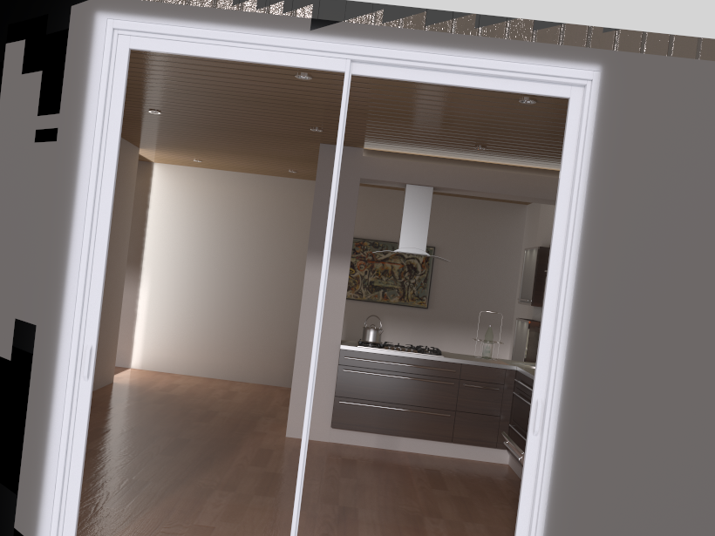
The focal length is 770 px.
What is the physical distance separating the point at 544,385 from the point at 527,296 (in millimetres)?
4462

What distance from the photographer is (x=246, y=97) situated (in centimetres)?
545

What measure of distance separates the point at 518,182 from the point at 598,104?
3.47 metres

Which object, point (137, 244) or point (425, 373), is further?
point (137, 244)

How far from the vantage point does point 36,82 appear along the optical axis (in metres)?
3.60

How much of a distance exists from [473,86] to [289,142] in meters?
3.73

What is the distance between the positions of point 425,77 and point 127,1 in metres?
1.44

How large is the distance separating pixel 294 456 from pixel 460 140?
2.89 m

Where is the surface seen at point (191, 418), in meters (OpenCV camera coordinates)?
(-1.59, 1.44, 7.29)

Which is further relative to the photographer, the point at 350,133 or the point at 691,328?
the point at 350,133

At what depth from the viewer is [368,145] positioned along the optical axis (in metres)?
6.87

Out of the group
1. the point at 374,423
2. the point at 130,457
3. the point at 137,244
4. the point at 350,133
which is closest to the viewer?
the point at 130,457

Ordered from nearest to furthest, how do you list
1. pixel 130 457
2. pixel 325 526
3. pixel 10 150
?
1. pixel 10 150
2. pixel 325 526
3. pixel 130 457

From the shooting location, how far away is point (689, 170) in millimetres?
3616

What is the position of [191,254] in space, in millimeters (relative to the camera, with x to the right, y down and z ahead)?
(-2160, -171, 9978)

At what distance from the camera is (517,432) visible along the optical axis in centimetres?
649

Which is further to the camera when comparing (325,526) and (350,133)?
(350,133)

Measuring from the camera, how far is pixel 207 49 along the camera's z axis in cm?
363

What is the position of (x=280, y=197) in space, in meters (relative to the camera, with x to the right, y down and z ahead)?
(-1.00, -0.91, 9.99)

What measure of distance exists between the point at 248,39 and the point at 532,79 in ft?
4.37

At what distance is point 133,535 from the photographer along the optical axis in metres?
4.10

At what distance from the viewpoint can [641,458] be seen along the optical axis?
3601 mm

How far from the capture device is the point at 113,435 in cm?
626
